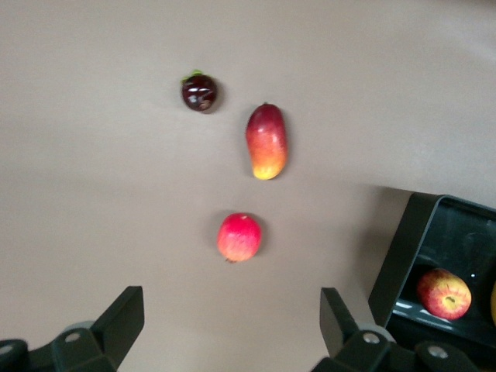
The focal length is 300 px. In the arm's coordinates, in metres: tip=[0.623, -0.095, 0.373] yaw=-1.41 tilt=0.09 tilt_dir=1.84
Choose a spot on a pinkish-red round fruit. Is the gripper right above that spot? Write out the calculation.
Pinkish-red round fruit: pixel (239, 238)
Spot straight below the gripper: (265, 202)
Gap right in the picture ≈ -0.039 m
Gap up in the picture ≈ -0.047 m
Picture right, in the arm's axes = (cos(yaw), sin(yaw)) = (cos(-1.41), sin(-1.41)) = (0.160, -0.987)
Picture up, in the arm's axes = (-sin(yaw), cos(yaw)) = (0.987, 0.160)
Move = gap right × picture right + gap up × picture up = -0.039 × (0.160, -0.987) + (-0.047) × (0.987, 0.160) = (-0.053, 0.031) m
Goal = tip + move = (0.623, -0.095) + (-0.053, 0.031) = (0.570, -0.064) m
Length of the move = √((-0.053)² + 0.031²) = 0.061 m
Lined up (within 0.02 m)? 0.061 ≥ 0.02, so no
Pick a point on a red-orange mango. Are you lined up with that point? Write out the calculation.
Red-orange mango: pixel (266, 142)
Spot straight below the gripper: (265, 202)
Gap right in the picture ≈ 0.007 m
Gap up in the picture ≈ 0.104 m
Picture right, in the arm's axes = (cos(yaw), sin(yaw)) = (cos(-1.41), sin(-1.41)) = (0.160, -0.987)
Picture up, in the arm's axes = (-sin(yaw), cos(yaw)) = (0.987, 0.160)
Move = gap right × picture right + gap up × picture up = 0.007 × (0.160, -0.987) + 0.104 × (0.987, 0.160) = (0.104, 0.010) m
Goal = tip + move = (0.623, -0.095) + (0.104, 0.010) = (0.727, -0.085) m
Length of the move = √(0.104² + 0.010²) = 0.104 m
Lined up (within 0.02 m)? 0.104 ≥ 0.02, so no
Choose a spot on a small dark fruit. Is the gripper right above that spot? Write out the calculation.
Small dark fruit: pixel (200, 93)
Spot straight below the gripper: (265, 202)
Gap right in the picture ≈ -0.100 m
Gap up in the picture ≈ 0.185 m
Picture right, in the arm's axes = (cos(yaw), sin(yaw)) = (cos(-1.41), sin(-1.41)) = (0.160, -0.987)
Picture up, in the arm's axes = (-sin(yaw), cos(yaw)) = (0.987, 0.160)
Move = gap right × picture right + gap up × picture up = -0.100 × (0.160, -0.987) + 0.185 × (0.987, 0.160) = (0.167, 0.128) m
Goal = tip + move = (0.623, -0.095) + (0.167, 0.128) = (0.790, 0.033) m
Length of the move = √(0.167² + 0.128²) = 0.210 m
Lined up (within 0.02 m)? 0.210 ≥ 0.02, so no
